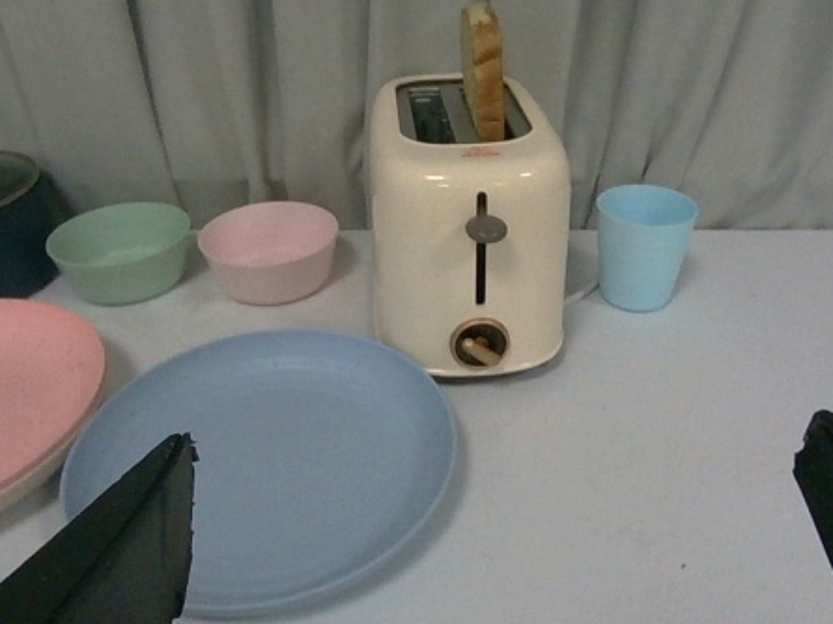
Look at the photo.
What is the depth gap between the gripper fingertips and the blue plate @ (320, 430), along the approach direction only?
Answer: 11.2 inches
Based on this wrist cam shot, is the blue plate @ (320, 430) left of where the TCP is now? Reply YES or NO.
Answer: YES
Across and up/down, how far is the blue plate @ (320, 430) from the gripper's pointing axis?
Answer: left: 2.5 inches, down: 10.1 inches
